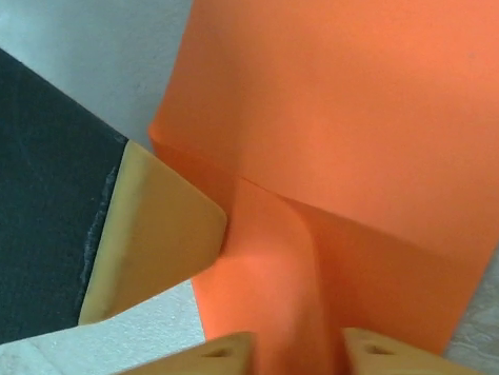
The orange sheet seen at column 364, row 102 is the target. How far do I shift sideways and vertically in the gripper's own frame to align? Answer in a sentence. To line the gripper up with the orange sheet seen at column 364, row 102 in its own frame, it should move 1.4 centimeters to the right and 5.0 centimeters up.
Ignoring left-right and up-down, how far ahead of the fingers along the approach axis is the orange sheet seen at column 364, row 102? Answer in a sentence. Depth-wise, along the approach, the orange sheet seen at column 364, row 102 lies in front of the fingers by 2.4 centimeters.
